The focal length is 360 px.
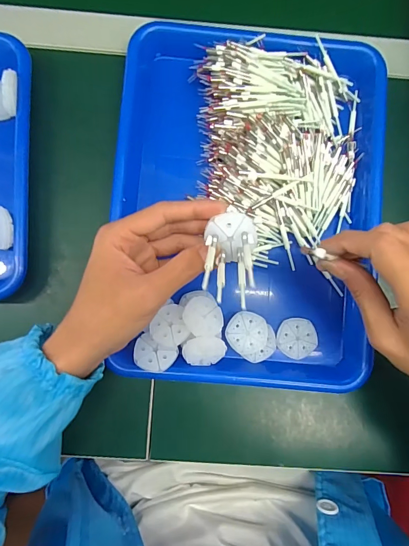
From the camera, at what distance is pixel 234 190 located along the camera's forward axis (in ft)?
1.090

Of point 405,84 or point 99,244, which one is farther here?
point 405,84

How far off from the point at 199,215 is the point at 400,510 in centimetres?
65.4

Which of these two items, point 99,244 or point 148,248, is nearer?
point 99,244

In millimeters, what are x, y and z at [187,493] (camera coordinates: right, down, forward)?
(-18, 233, 375)

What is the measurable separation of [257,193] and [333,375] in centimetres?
18.3

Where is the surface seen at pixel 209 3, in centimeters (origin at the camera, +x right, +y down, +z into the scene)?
(1.7, -87.9, 116.1)

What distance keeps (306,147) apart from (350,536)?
349 millimetres

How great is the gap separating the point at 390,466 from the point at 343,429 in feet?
0.200

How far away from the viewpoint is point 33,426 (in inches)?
9.41

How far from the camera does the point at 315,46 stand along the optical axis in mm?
336

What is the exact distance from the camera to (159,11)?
1.130m

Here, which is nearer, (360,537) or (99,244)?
(99,244)

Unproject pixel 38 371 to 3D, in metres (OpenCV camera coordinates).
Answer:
(-0.112, 0.066, 0.241)

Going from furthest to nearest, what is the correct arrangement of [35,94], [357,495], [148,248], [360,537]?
1. [357,495]
2. [35,94]
3. [360,537]
4. [148,248]

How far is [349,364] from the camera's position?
33.1cm

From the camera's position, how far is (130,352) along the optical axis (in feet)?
1.037

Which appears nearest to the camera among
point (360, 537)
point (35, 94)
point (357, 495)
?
point (360, 537)

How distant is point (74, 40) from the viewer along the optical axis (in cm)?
40.2

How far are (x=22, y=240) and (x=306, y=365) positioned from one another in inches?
11.39

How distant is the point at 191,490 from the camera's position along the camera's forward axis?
37.7 centimetres

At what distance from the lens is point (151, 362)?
312 mm

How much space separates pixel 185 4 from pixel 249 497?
134.8 cm
